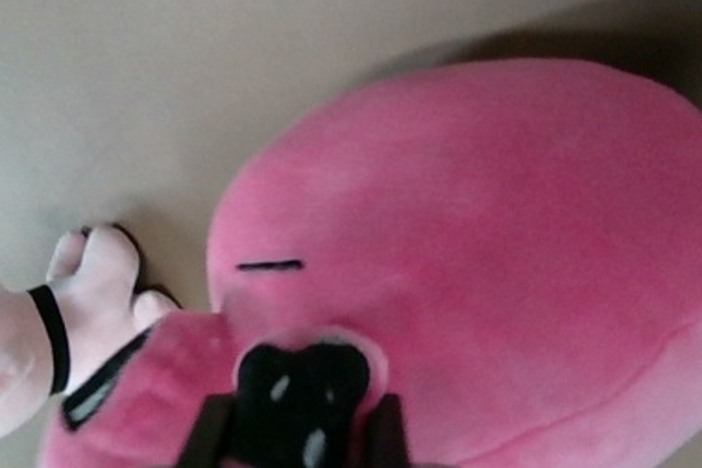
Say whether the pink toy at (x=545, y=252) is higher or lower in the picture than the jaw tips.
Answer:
higher
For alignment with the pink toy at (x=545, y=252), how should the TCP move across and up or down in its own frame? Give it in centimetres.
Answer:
right by 6.0 and up by 3.9
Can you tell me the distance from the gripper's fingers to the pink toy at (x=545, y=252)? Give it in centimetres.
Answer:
7.2
